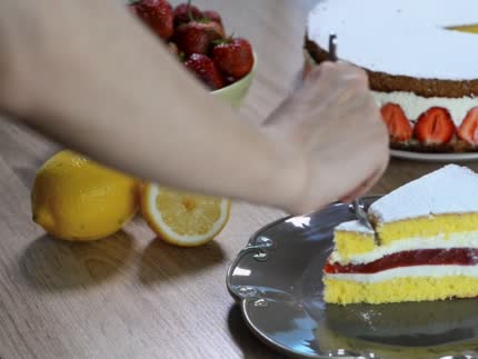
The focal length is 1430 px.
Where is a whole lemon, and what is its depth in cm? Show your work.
Location: (81, 198)
Edges: (32, 190), (137, 207)
Size in the image = sqrt((137 - 32)**2 + (207 - 190)**2) = 106 px
Real size ~ 7.4 cm
Depth = focal length * real size / size in the image = 1430 * 7.4 / 106 = 99.8 cm
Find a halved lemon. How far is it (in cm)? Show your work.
Location: (183, 215)
Edges: (141, 206), (225, 225)
Size in the image = sqrt((225 - 141)**2 + (225 - 206)**2) = 86 px
Real size ~ 6.0 cm
Depth = focal length * real size / size in the image = 1430 * 6.0 / 86 = 99.8 cm
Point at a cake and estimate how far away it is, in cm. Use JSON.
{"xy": [424, 242], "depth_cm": 96.0}
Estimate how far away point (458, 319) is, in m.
0.94
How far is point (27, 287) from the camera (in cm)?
97.9
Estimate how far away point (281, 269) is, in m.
0.97
